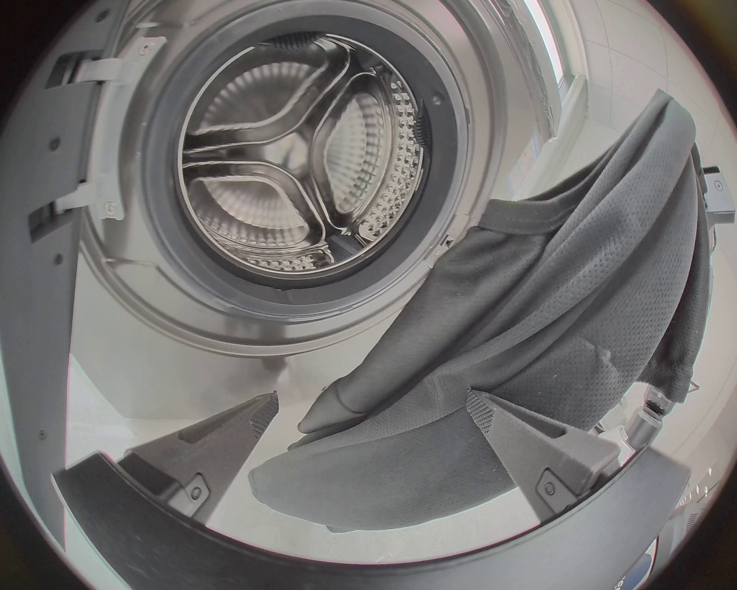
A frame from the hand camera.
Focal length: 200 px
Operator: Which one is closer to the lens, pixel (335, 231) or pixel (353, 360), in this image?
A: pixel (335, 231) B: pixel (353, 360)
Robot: B
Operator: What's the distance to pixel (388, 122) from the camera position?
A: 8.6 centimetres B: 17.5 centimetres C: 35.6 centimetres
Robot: C
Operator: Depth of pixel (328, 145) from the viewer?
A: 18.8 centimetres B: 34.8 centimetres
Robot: B
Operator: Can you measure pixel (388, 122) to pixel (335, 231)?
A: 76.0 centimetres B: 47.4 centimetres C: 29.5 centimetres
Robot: C
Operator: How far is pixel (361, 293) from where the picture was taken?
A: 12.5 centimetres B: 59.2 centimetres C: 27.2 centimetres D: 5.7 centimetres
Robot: C
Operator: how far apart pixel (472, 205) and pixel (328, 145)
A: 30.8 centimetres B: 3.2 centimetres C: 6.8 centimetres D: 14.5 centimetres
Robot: A
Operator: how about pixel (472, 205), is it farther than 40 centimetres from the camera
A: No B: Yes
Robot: A
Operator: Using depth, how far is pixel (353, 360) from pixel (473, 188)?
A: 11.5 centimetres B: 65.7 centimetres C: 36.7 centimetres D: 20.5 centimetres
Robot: C
